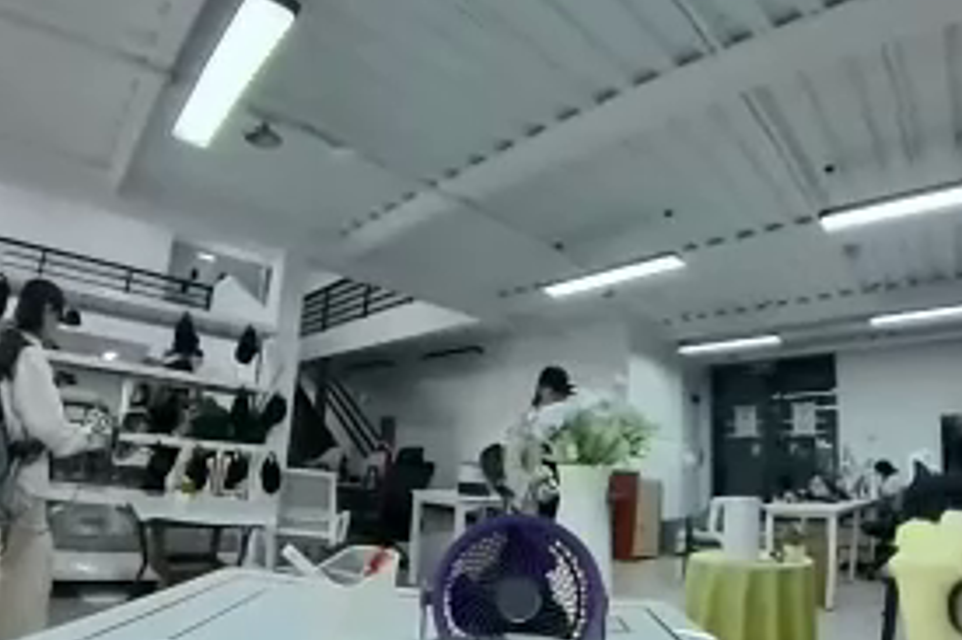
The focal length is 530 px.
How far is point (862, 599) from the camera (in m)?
3.400
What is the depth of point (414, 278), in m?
4.798
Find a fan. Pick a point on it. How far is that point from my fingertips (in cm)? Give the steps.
Where the fingertips would meet: pixel (505, 615), depth ≈ 11.0 cm
Fan: pixel (515, 585), depth ≈ 44.4 cm
Ahead = object depth - fingertip depth = 44.4 - 11.0 = 33.4 cm
Right of the fingertips ≈ 3.3 cm
Down from the fingertips ≈ 13.4 cm
Distance = √(ahead² + right² + down²) = √(33.4² + 3.3² + 13.4²) = 36.1 cm
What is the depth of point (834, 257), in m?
3.916
